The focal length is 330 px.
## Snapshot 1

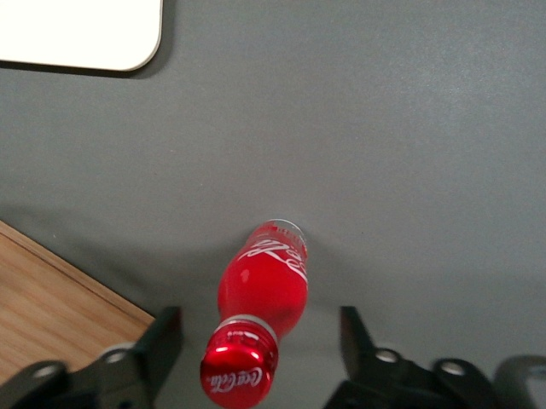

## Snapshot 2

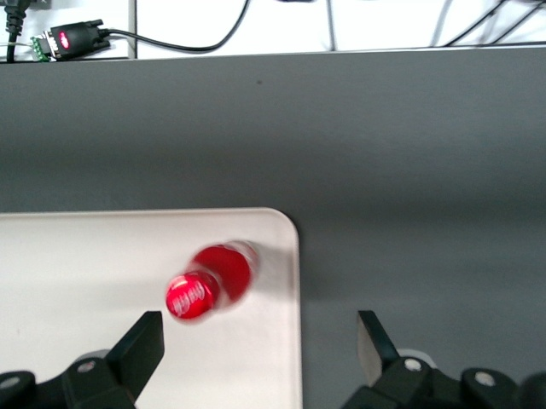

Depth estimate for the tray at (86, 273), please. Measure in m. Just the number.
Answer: 0.364
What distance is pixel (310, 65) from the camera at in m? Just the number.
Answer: 0.383
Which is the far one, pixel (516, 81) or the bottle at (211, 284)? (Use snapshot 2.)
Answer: pixel (516, 81)
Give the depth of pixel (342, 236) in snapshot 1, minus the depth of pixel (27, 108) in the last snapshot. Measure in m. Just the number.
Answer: -0.078
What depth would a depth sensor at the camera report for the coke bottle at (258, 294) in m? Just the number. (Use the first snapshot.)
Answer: 0.174
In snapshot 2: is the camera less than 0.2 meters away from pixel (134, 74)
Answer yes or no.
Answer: no
